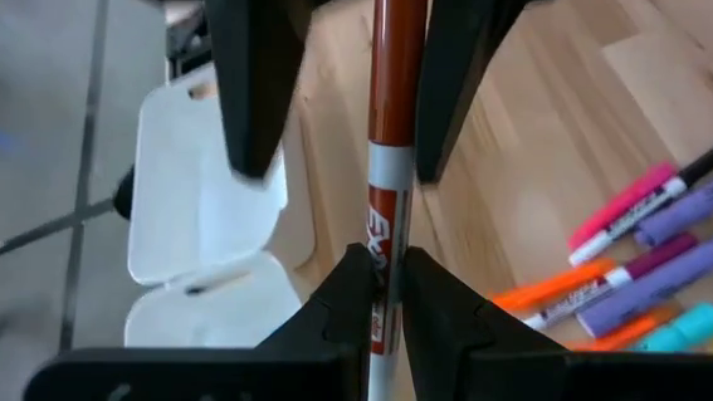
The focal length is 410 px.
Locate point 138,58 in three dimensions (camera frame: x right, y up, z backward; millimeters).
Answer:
(-1154, 754, -2137)

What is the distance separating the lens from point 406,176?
0.290ft

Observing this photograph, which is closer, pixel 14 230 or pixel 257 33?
pixel 257 33

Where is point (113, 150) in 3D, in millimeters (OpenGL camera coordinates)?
(-1170, 242, -1944)

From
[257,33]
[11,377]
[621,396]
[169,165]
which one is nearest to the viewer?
[621,396]

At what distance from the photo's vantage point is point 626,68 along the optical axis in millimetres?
318

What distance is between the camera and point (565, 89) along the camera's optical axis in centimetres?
33.0

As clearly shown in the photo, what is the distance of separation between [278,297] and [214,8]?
0.275m

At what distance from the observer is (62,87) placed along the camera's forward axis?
2.330 metres

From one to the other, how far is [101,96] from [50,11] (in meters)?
1.189

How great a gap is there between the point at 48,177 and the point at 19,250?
38.2cm

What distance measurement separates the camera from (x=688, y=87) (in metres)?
0.297

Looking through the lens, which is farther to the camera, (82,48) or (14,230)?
(82,48)

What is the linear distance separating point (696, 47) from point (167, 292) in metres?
0.438

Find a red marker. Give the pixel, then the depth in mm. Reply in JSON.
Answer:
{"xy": [397, 82], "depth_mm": 80}

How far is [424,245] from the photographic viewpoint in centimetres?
32.6

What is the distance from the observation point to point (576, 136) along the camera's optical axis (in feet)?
1.029

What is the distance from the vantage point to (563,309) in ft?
0.881
